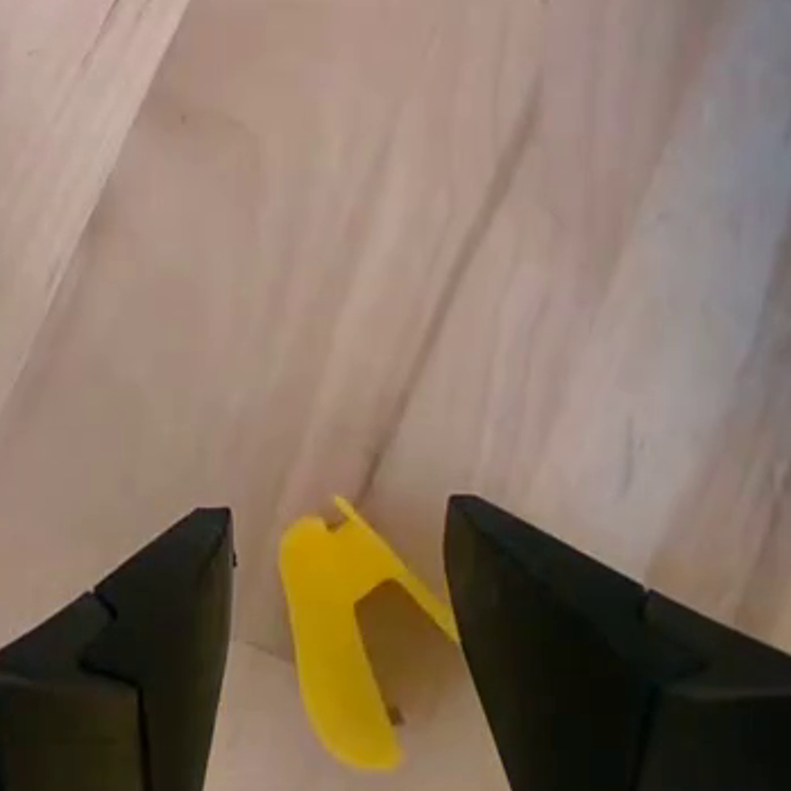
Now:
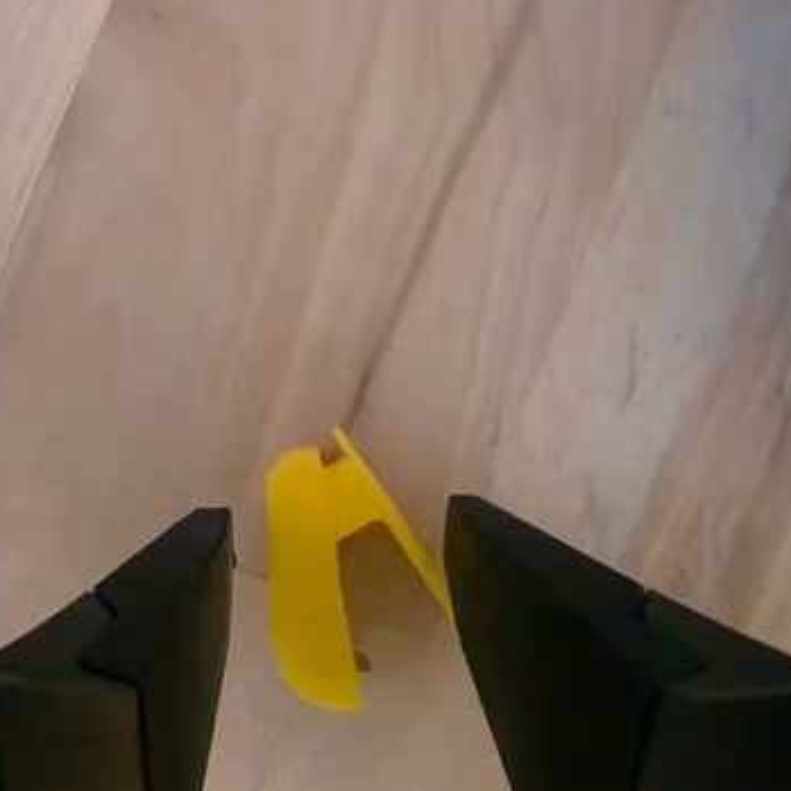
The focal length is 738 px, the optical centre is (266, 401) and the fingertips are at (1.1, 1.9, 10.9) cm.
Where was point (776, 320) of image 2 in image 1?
[766, 417]
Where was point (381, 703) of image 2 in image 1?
[417, 759]
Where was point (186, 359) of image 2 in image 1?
[204, 437]
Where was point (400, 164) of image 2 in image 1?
[410, 261]
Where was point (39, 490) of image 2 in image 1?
[62, 558]
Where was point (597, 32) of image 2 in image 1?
[594, 145]
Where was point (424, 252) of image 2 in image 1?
[432, 343]
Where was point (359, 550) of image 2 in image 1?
[375, 611]
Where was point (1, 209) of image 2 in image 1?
[33, 290]
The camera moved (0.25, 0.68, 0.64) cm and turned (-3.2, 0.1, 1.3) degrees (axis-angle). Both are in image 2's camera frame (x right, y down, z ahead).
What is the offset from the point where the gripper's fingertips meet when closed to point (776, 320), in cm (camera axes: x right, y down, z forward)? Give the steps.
Same point in image 1: (766, 417)
Lens distortion: small
Without the rotation = (766, 417) rotated by (3.2, -0.1, -1.3) degrees = (764, 364)
Disparity in y = 364 - 320 = 44 px
Pixels from centre = 364 - 401 = -37 px
Depth = (focal length × move down - pixels from centre × move ahead) / disparity = (738 × 0.68 - (-37) × 0.64) / 44 = (501.84 - (-23.68)) / 44 = 525.52 / 44 = 11.9 cm
Right of the camera = (x - centre x) × depth / focal length = (776 - 266) × 11.9 / 738 = 8.2 cm
Down from the camera = (y - centre y) × depth / focal length = (320 - 401) × 11.9 / 738 = -1.3 cm
Offset = (right, down, depth) - fingertips = (8.2, -1.3, 11.9) - (1.1, 1.9, 10.9) = (7.1, -3.2, 1.0) cm
Between the fingers? no
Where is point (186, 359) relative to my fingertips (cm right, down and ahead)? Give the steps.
Same point in image 1: (204, 437)
Lens distortion: small
Without the rotation = (204, 437) rotated by (3.2, -0.1, -1.3) degrees = (203, 397)
Disparity in y = 397 - 359 = 38 px
Pixels from centre = 397 - 401 = -4 px
Depth = (focal length × move down - pixels from centre × move ahead) / disparity = (738 × 0.68 - (-4) × 0.64) / 38 = (501.84 - (-2.56)) / 38 = 504.4 / 38 = 13.3 cm
Right of the camera = (x - centre x) × depth / focal length = (186 - 266) × 13.3 / 738 = -1.4 cm
Down from the camera = (y - centre y) × depth / focal length = (359 - 401) × 13.3 / 738 = -0.8 cm
Offset = (right, down, depth) - fingertips = (-1.4, -0.8, 13.3) - (1.1, 1.9, 10.9) = (-2.5, -2.7, 2.4) cm
Between the fingers? no
